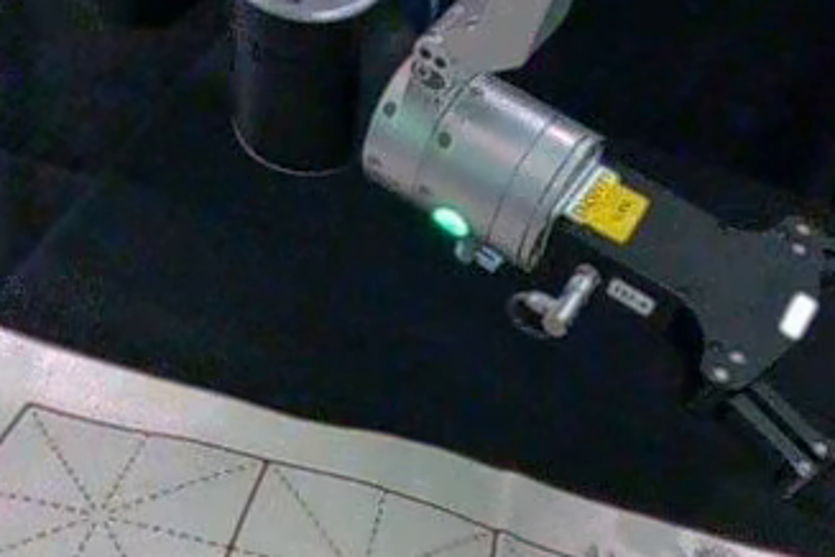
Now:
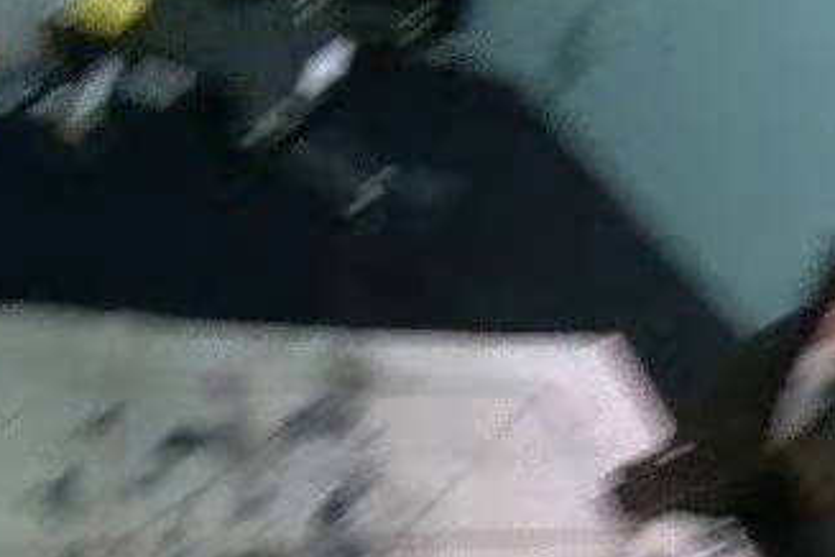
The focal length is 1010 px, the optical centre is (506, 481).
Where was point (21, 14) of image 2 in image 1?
[532, 215]
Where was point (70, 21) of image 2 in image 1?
[560, 230]
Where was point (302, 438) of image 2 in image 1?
out of view
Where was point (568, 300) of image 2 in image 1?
out of view
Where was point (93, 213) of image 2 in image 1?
[515, 348]
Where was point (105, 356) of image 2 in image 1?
[497, 511]
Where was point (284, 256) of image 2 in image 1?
[679, 433]
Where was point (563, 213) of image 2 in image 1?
out of view
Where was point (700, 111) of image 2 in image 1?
out of view
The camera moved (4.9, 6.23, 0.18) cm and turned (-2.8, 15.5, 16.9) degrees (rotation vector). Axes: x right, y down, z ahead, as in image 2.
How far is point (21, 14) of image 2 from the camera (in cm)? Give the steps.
Match in image 1: (532, 215)
Lens distortion: small
Corrected for the turn = (532, 215) rotated by (2.8, -15.5, -16.9) degrees = (164, 196)
Shift in y = 196 - 14 = 182 px
Pixels from centre = 196 - 481 = -285 px
Depth = (focal length * move down - pixels from centre * move ahead) / shift = (1010 * 6.23 - (-285) * 0.18) / 182 = (6292.3 - (-51.3)) / 182 = 6343.6 / 182 = 34.9 cm
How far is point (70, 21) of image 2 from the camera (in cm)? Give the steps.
Match in image 1: (560, 230)
Lens distortion: small
Corrected for the turn = (560, 230) rotated by (2.8, -15.5, -16.9) degrees = (198, 204)
Shift in y = 204 - 21 = 183 px
Pixels from centre = 204 - 481 = -277 px
Depth = (focal length * move down - pixels from centre * move ahead) / shift = (1010 * 6.23 - (-277) * 0.18) / 183 = (6292.3 - (-49.86)) / 183 = 6342.16 / 183 = 34.7 cm
